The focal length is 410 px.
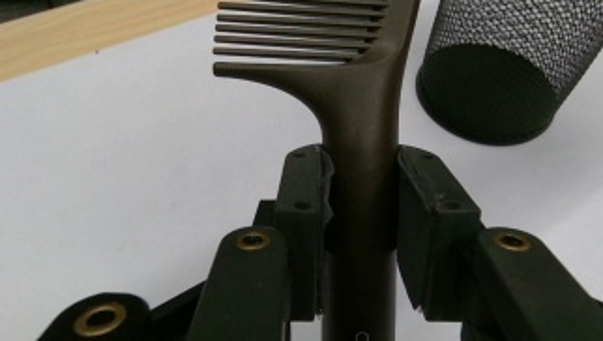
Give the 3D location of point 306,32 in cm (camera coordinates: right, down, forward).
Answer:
(0.1, -3.1, 9.4)

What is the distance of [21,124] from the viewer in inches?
9.24

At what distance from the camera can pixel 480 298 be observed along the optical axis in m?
0.07

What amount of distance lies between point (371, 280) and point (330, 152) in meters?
0.03

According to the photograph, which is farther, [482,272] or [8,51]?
[8,51]

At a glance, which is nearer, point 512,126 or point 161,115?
point 512,126

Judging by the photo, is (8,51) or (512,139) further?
(8,51)

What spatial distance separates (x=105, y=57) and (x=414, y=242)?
0.821 ft

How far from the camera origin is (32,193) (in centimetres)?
20.8

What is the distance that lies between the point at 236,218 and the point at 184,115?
0.247ft

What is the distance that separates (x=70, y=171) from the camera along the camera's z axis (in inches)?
8.48

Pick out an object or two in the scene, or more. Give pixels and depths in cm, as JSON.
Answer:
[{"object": "smooth dark-brown plastic comb", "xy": [356, 96], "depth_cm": 9.4}]

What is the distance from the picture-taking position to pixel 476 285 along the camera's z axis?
0.232ft

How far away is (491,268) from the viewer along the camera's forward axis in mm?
64

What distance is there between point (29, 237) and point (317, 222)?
17.5 cm

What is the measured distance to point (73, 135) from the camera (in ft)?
0.75

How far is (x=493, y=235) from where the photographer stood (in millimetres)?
72

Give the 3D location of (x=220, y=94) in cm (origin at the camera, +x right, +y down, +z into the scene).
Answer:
(-4.8, -4.5, 24.5)
